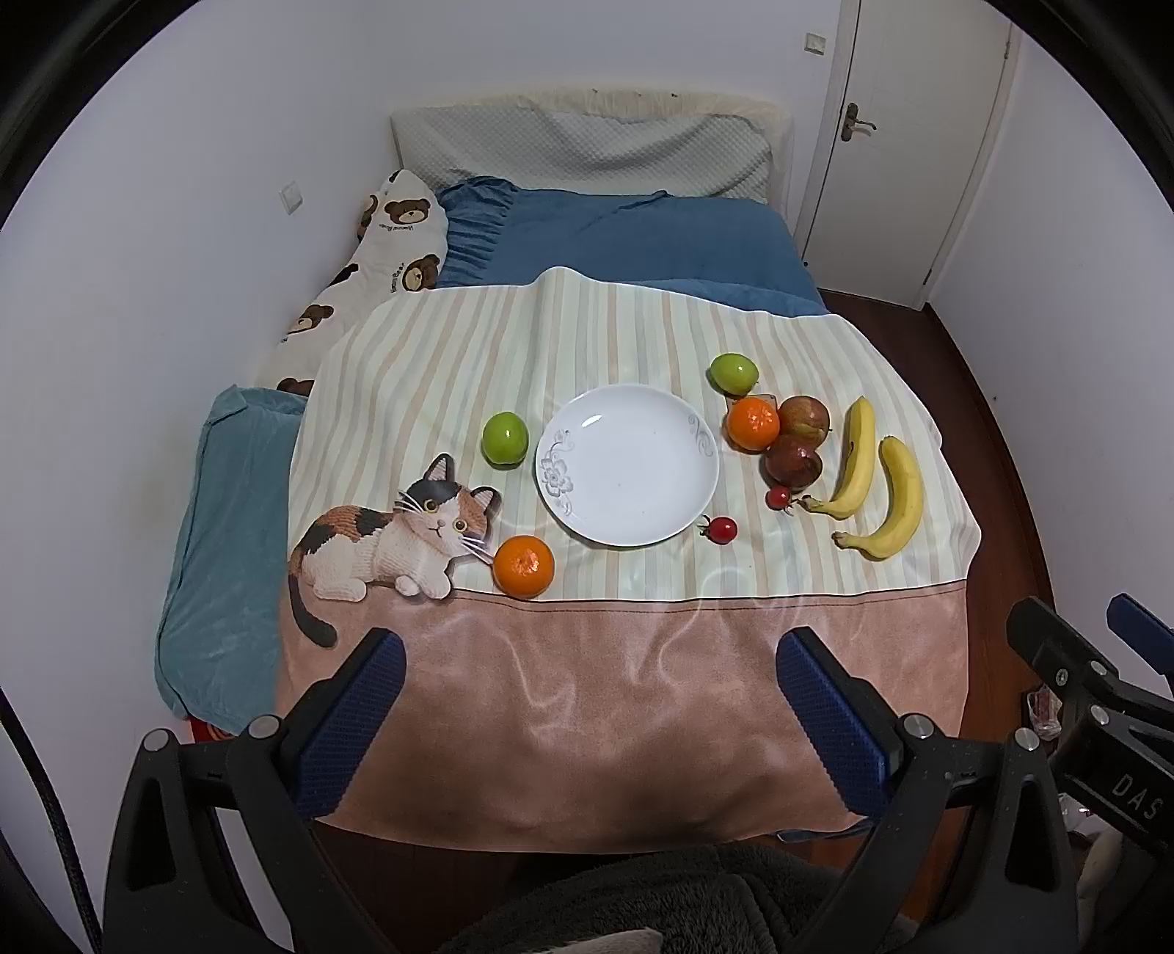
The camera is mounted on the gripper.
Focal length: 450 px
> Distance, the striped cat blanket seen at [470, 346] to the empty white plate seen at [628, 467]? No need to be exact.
26 centimetres
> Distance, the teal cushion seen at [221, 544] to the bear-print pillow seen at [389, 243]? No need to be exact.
95 centimetres
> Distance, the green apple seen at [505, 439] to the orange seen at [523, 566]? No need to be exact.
14 centimetres
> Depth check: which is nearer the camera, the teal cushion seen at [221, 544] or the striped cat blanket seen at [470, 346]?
the striped cat blanket
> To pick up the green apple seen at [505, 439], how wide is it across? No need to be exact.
5 centimetres
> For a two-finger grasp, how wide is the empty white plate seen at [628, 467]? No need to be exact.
19 centimetres
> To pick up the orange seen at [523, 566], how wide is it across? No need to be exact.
6 centimetres
